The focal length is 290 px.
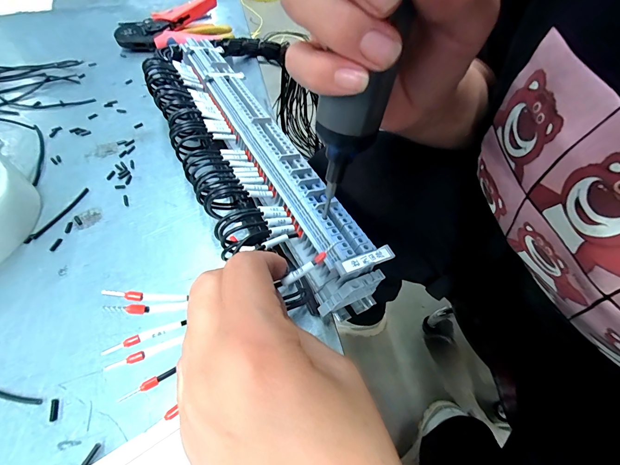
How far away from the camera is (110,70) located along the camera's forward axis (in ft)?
1.382

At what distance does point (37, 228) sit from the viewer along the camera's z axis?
0.260 m

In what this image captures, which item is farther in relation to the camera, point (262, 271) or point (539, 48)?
point (539, 48)

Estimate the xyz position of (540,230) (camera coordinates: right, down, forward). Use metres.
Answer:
(0.147, -0.001, 0.188)

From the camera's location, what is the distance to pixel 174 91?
29.8 cm

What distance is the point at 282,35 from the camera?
1.464 metres

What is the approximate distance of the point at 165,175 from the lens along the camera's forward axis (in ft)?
0.998

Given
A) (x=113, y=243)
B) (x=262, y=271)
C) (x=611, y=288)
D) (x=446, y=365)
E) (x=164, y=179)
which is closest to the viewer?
(x=262, y=271)

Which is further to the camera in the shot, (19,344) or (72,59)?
(72,59)

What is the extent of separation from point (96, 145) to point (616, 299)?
17.74 inches

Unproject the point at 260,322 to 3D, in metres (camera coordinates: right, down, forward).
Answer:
(-0.018, 0.033, 0.106)

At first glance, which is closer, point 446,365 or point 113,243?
point 113,243

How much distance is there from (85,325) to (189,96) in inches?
9.02

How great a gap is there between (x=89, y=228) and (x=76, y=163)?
0.330 ft

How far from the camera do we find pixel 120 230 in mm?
262

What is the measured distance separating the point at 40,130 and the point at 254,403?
1.385ft

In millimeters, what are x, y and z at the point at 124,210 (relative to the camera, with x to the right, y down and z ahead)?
(-174, -21, 276)

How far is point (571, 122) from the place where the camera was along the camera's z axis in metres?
0.153

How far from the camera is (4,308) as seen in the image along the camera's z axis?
22.2 centimetres

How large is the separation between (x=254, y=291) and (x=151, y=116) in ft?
1.117

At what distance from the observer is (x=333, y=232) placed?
0.653 ft

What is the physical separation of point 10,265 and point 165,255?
124 millimetres

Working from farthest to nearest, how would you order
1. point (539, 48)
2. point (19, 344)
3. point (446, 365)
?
point (446, 365), point (19, 344), point (539, 48)
